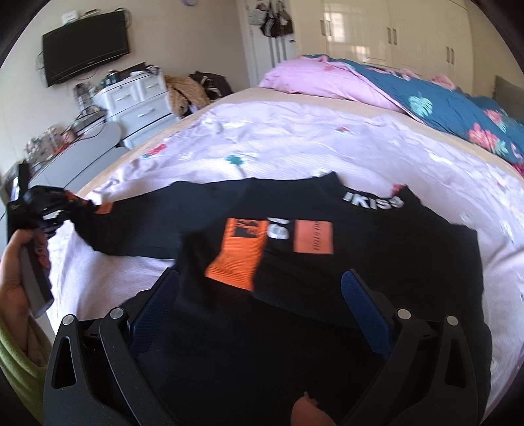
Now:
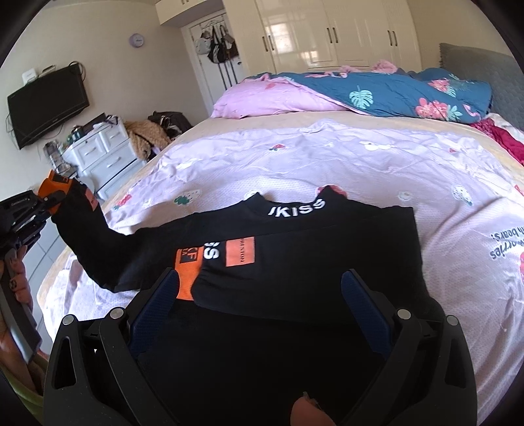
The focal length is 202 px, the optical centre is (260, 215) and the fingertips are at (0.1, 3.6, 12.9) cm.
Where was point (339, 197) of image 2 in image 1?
[415, 200]
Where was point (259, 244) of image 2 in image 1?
[337, 232]
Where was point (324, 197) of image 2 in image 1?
[401, 196]
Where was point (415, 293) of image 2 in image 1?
[475, 318]
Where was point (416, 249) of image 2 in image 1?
[478, 274]
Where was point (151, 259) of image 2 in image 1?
[189, 224]
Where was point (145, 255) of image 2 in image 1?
[181, 219]
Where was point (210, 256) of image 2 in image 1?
[277, 235]
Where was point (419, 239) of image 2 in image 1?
[481, 265]
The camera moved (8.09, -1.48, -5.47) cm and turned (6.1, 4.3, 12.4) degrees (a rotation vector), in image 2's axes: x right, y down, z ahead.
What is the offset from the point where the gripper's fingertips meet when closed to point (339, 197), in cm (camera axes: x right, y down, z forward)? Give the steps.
Same point in image 1: (415, 200)
Lens distortion: too large to triangulate
Depth by eye ≈ 31.3 cm
Right of the camera ≈ 13.1 cm
Down from the camera ≈ -3.0 cm
From the fingertips = (right, down, depth) − fingertips = (13.1, -3.0, 31.3) − (0.1, 3.6, 12.9) = (13.0, -6.6, 18.4) cm
If I closed now, would that point be between the fingertips? no
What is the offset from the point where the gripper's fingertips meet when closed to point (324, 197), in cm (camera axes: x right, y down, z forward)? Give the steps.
Same point in image 1: (401, 196)
Lens distortion: too large to triangulate
Depth by eye ≈ 32.3 cm
Right of the camera ≈ 10.6 cm
Down from the camera ≈ -3.0 cm
From the fingertips = (right, down, depth) − fingertips = (10.6, -3.0, 32.3) − (0.1, 3.6, 12.9) = (10.5, -6.6, 19.4) cm
If I closed now, would that point be between the fingertips? no
